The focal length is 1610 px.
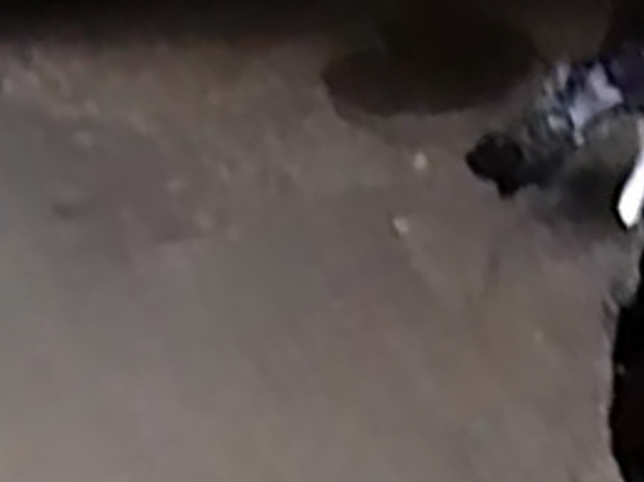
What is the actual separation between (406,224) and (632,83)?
0.165m

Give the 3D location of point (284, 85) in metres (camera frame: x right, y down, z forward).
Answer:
(-0.024, -0.102, 1.061)

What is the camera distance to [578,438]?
2.671 ft

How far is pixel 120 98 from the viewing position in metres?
1.032

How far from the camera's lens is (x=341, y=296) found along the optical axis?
89.9cm

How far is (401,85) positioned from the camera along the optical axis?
1.059 m

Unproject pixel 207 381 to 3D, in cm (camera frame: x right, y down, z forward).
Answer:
(-5.9, 7.3, 84.5)

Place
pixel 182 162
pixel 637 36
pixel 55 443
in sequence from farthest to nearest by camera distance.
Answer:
pixel 182 162 → pixel 637 36 → pixel 55 443

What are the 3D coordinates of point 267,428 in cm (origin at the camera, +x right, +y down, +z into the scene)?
(-2.8, 9.6, 82.4)

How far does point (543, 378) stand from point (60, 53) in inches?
16.05

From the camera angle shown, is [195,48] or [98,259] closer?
[98,259]

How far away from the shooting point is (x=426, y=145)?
0.995 meters

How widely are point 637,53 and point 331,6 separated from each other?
1.015 ft

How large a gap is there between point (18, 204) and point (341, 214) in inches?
7.33

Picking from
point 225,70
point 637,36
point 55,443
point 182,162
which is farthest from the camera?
point 225,70

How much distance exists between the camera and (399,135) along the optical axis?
1016 mm

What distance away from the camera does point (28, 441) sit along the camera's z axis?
80.8 centimetres

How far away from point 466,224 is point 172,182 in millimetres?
176

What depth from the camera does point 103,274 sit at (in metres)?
0.905

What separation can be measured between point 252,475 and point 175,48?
1.238 ft

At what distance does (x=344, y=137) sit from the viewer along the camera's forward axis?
3.325ft

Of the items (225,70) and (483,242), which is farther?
(225,70)

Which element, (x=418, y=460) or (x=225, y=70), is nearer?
(x=418, y=460)
